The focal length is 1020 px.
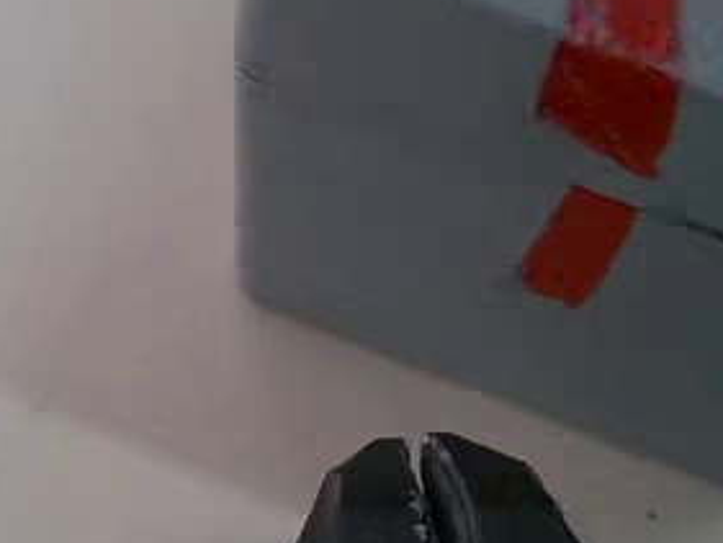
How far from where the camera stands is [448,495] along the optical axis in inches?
3.08

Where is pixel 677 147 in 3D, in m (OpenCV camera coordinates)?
(0.027, -0.011, 0.091)

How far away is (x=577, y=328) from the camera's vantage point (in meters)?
0.12

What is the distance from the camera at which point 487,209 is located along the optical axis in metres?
0.11

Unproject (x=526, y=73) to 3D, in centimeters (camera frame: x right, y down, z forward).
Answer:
(1.4, -1.7, 9.0)

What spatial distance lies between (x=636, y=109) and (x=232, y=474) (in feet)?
0.22

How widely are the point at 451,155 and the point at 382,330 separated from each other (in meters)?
0.04

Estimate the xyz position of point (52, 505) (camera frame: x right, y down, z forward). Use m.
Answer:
(-0.038, 0.029, 0.123)

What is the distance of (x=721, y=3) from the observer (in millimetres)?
92

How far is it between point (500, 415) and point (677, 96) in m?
0.06

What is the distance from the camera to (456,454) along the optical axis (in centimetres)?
8.1

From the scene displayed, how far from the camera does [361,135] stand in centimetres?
10.4

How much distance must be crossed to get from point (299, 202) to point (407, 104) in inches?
0.92

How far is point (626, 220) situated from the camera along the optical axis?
10.0 cm

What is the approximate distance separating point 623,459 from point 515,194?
0.05 metres

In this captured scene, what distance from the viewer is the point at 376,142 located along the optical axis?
0.10m

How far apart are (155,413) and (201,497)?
13 millimetres

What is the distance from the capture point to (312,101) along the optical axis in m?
0.10
